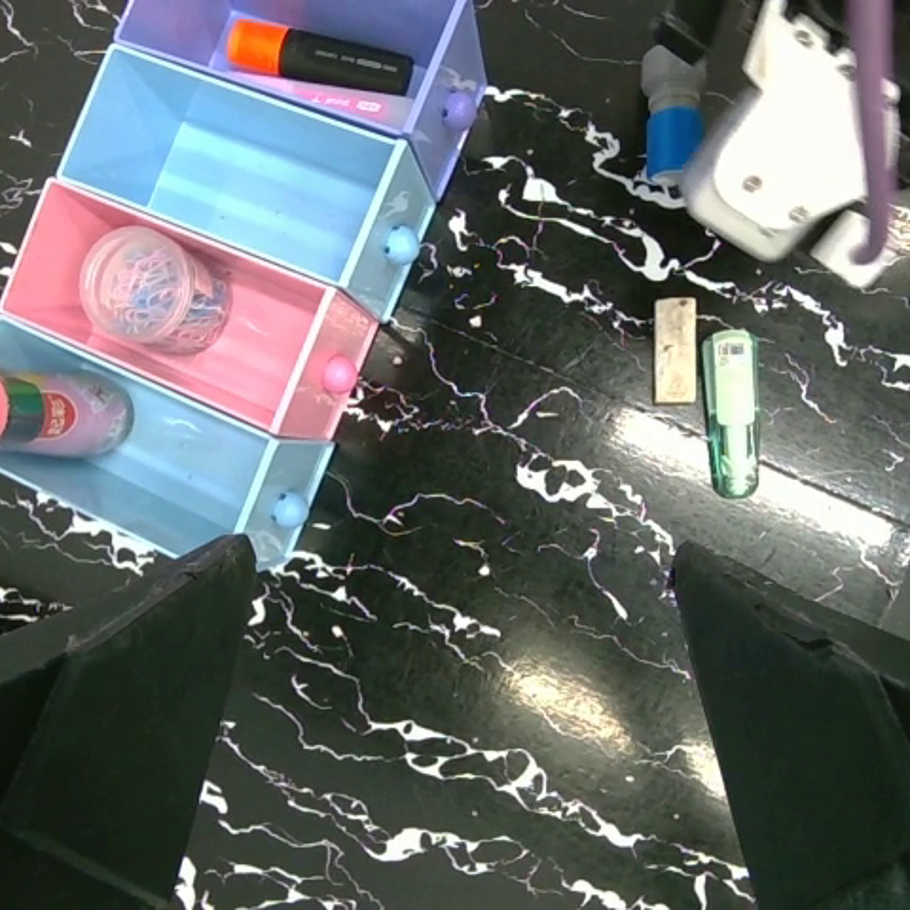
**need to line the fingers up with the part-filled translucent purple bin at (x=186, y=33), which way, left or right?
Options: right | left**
left

